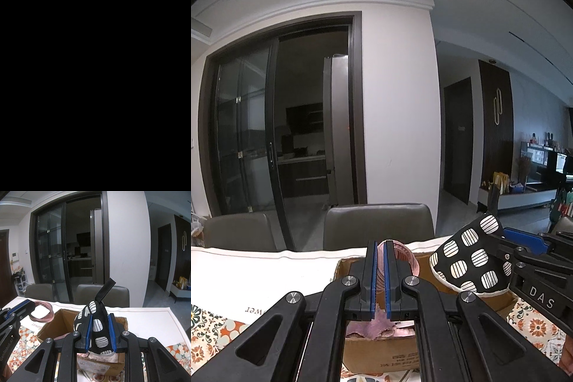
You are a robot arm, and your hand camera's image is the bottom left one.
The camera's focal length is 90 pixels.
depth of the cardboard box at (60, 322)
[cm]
Around 29.7 cm.
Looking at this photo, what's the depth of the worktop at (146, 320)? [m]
Estimated at 0.400 m.
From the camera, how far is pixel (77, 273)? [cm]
The depth is 342.0 cm.
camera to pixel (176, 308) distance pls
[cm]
The camera is 138.1 cm from pixel (176, 308).
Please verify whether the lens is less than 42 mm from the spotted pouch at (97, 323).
no
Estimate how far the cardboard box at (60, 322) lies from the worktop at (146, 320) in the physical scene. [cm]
Looks like 41.1 cm.
